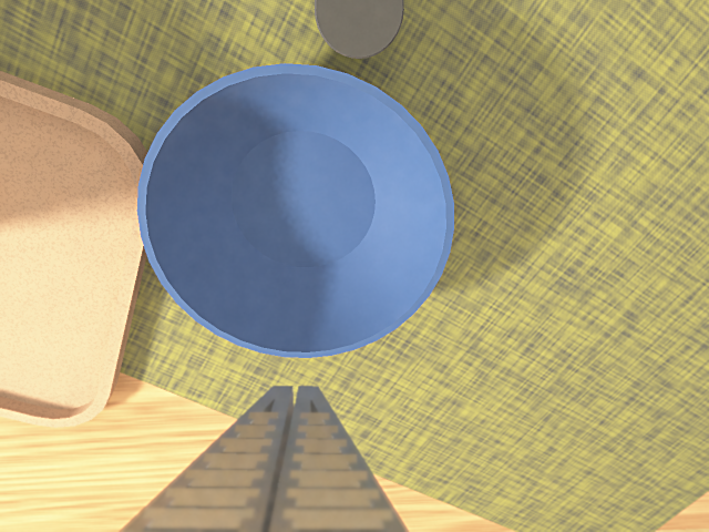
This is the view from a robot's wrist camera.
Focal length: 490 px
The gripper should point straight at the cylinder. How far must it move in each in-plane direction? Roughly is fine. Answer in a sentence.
Correction is 1 inch to the right and 3 inches up.
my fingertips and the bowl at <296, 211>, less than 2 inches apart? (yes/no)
No
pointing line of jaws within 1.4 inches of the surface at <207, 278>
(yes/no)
No
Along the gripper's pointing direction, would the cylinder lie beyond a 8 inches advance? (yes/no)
No
